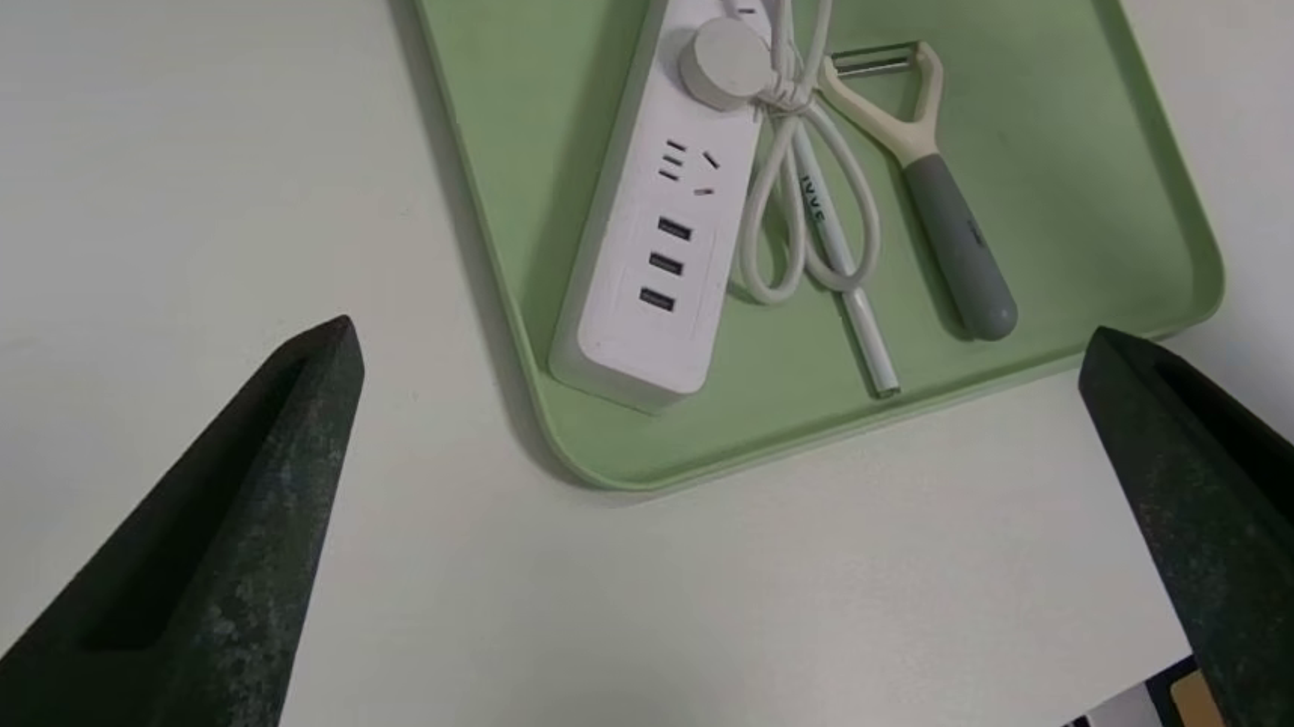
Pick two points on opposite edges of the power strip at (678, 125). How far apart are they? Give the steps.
True size ≈ 5.2 cm
Edge pixels: (619, 109), (754, 147)
Size in the image = √((754 − 619)² + (147 − 109)²) = 140 px
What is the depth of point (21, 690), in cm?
7.1
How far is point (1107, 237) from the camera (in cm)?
47.7
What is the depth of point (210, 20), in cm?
32.7
